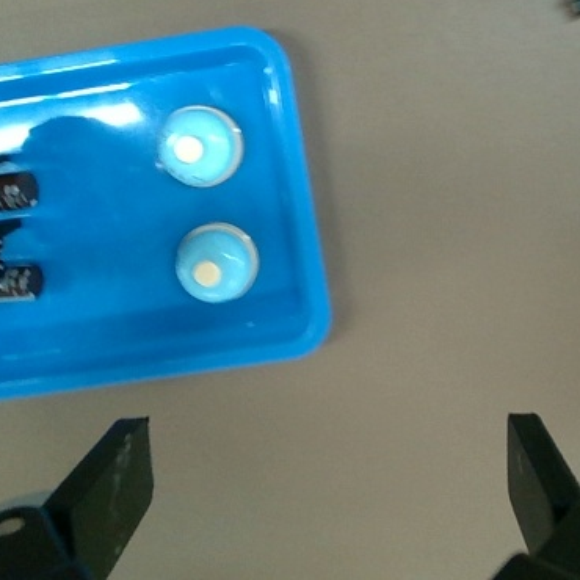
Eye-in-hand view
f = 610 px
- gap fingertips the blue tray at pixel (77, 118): 41.8 centimeters.
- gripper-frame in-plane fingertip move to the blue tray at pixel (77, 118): Left: 22.2 centimeters and up: 9.2 centimeters.
